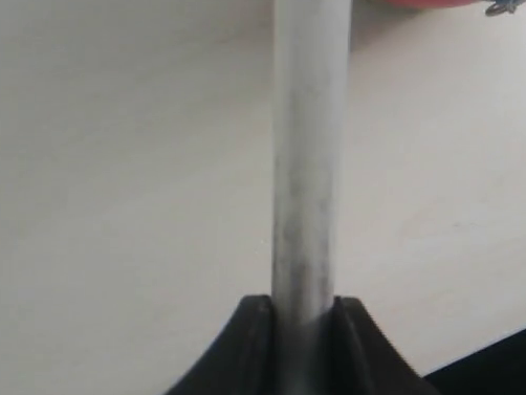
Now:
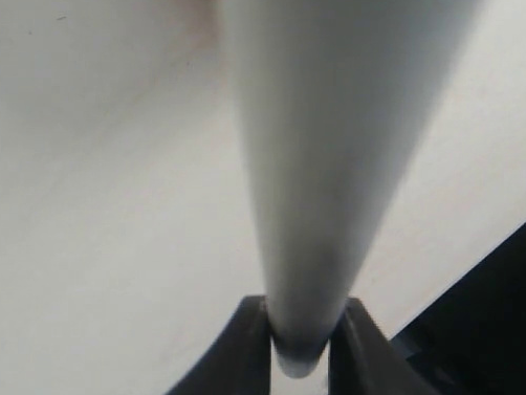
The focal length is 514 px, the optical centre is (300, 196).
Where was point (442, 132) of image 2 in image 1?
[511, 196]
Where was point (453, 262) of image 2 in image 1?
[475, 333]
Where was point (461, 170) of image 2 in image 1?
[515, 241]
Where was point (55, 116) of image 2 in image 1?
[120, 22]
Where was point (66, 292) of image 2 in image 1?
[51, 223]
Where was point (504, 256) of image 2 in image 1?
[522, 344]
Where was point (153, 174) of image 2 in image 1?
[204, 127]
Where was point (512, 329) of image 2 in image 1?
out of view
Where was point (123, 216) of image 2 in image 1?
[152, 160]
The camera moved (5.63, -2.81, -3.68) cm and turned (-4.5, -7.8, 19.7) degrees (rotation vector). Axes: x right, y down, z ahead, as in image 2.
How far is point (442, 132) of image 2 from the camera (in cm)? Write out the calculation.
Match in image 1: (511, 196)
Lens distortion: small
Without the rotation = (511, 196) rotated by (4.5, 7.8, -19.7) degrees = (578, 66)
Disparity in x = 578 - 442 = 136 px
Pixels from centre = 578 - 300 = 278 px
Depth = (focal length * move right - pixels from centre * move ahead) / disparity = (514 * 5.63 - 278 * (-3.68)) / 136 = (2893.82 - (-1023.04)) / 136 = 3916.86 / 136 = 28.8 cm
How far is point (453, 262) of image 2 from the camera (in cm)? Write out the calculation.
Match in image 1: (475, 333)
Lens distortion: small
Without the rotation = (475, 333) rotated by (4.5, 7.8, -19.7) degrees = (585, 216)
Disparity in x = 585 - 453 = 132 px
Pixels from centre = 585 - 300 = 285 px
Depth = (focal length * move right - pixels from centre * move ahead) / disparity = (514 * 5.63 - 285 * (-3.68)) / 132 = (2893.82 - (-1048.8)) / 132 = 3942.62 / 132 = 29.9 cm
